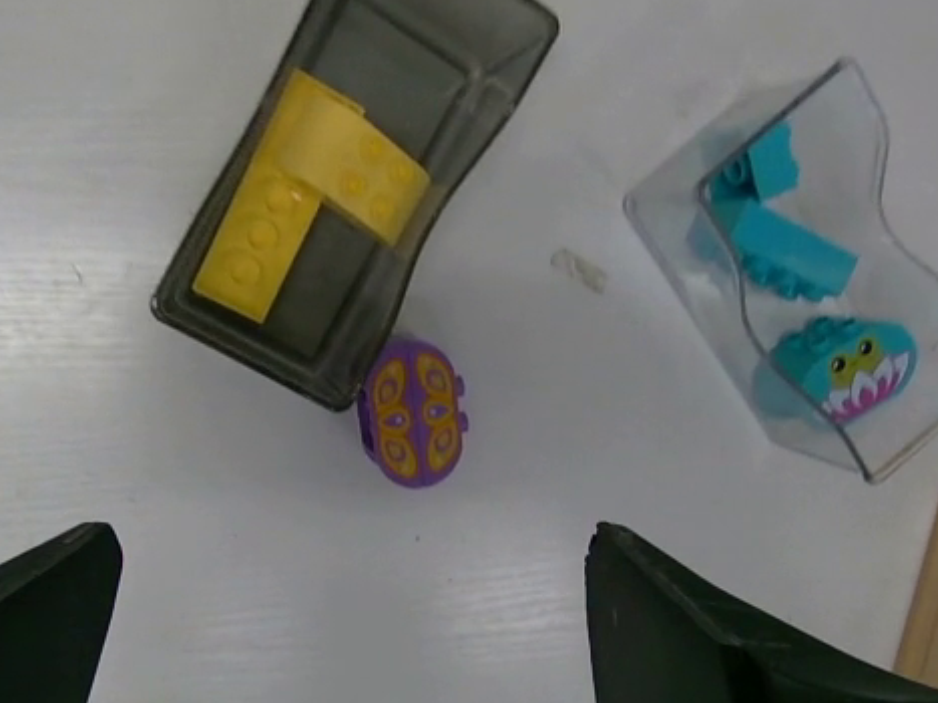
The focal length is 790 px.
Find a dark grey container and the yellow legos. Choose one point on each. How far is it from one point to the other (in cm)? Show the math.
Dark grey container: at (497, 49), depth ≈ 30.8 cm
Yellow legos: at (310, 191), depth ≈ 31.1 cm
Offset across the image ≈ 9.2 cm
Depth offset = 31.1 − 30.8 = 0.3 cm
Distance = √(offset across the image² + depth offset²) = √(9.2² + 0.3²) = 9.2 cm
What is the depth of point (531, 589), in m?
0.40
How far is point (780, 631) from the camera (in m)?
0.10
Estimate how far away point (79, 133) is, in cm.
31.2
